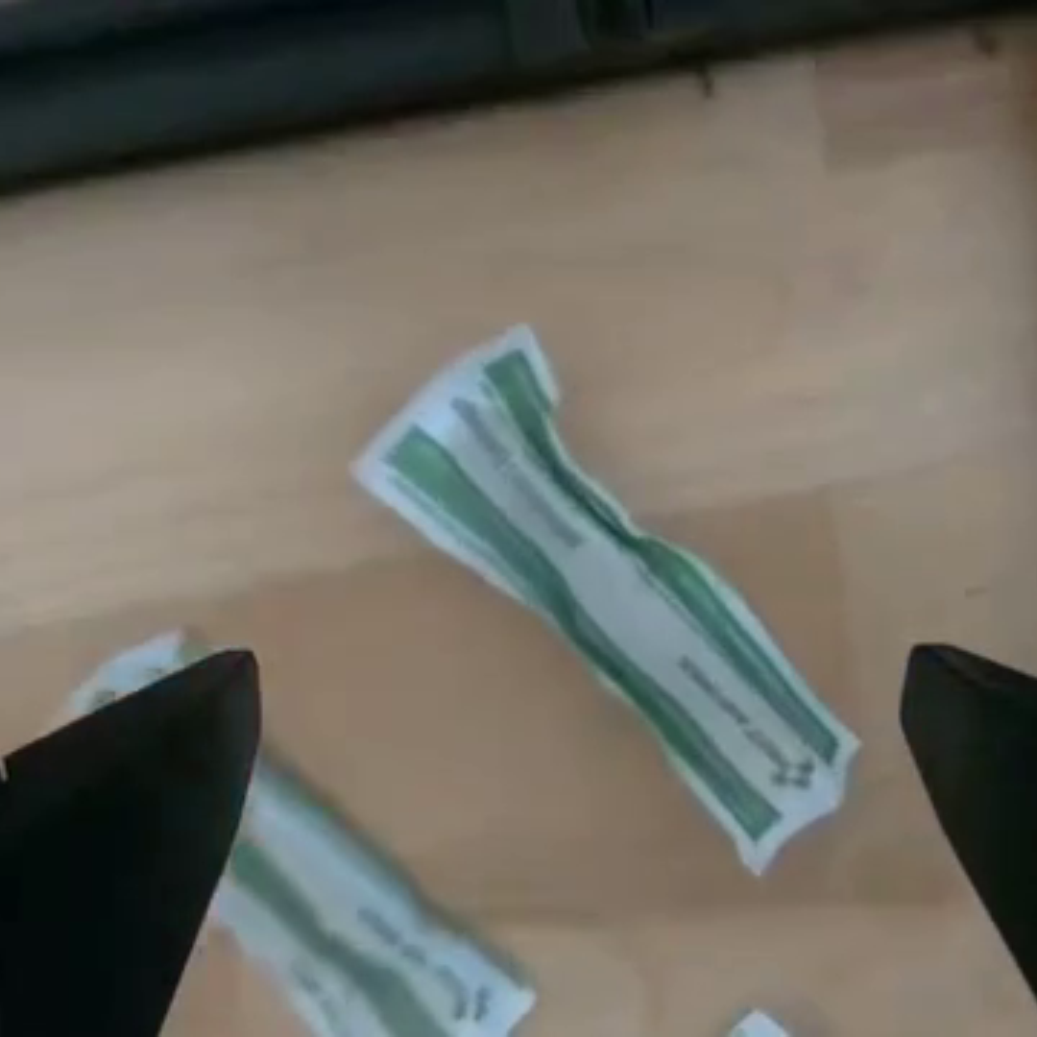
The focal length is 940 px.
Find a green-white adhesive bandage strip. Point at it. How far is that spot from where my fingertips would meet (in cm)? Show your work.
Where the fingertips would meet: at (578, 681), depth ≈ 10.9 cm
Green-white adhesive bandage strip: at (468, 465), depth ≈ 14.3 cm
Ahead = object depth − fingertip depth = 14.3 − 10.9 = 3.4 cm
Right of the fingertips ≈ -1.4 cm
Down from the fingertips ≈ -2.7 cm
Distance = √(ahead² + right² + down²) = √(3.4² + (-1.4)² + (-2.7)²) = 4.6 cm
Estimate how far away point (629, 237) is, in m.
0.138
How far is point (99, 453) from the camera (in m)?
0.146
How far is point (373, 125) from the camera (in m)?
0.140
